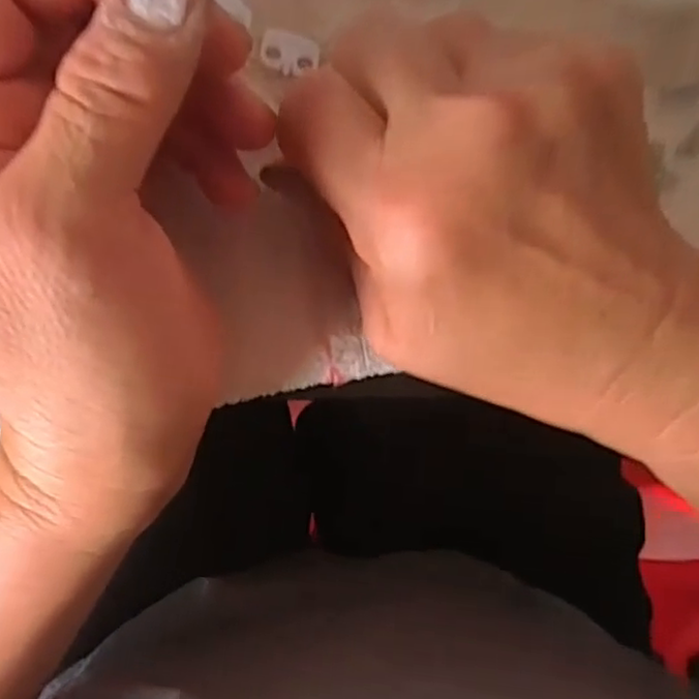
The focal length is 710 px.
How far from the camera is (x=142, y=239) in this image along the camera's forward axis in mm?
142

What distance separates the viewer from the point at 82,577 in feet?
0.579

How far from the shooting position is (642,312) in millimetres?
181

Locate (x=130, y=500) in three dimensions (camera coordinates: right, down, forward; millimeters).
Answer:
(-52, 36, 162)

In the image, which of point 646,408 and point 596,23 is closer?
point 646,408

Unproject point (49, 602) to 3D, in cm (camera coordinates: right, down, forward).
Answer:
(-7.9, 6.7, 17.5)

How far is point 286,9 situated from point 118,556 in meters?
0.171

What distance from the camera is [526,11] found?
0.250 metres

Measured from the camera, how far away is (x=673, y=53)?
252 millimetres

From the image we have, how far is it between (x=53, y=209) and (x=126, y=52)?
34mm

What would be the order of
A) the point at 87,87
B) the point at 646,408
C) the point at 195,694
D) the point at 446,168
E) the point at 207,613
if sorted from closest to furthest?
1. the point at 87,87
2. the point at 446,168
3. the point at 646,408
4. the point at 195,694
5. the point at 207,613

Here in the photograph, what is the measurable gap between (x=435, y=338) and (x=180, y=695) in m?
0.155

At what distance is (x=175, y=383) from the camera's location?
0.490 feet

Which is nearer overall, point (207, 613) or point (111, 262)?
point (111, 262)

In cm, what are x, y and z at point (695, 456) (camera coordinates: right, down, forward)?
(8.6, 2.8, 19.2)

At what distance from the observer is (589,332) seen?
0.177 m

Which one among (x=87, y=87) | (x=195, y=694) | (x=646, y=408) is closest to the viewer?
(x=87, y=87)

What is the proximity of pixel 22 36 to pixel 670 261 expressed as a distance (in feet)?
0.520

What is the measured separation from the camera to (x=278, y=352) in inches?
8.33

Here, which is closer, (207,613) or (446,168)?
(446,168)

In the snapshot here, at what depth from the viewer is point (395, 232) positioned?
165 mm

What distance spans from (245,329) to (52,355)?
78 millimetres

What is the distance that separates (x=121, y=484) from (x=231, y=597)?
7.59 inches
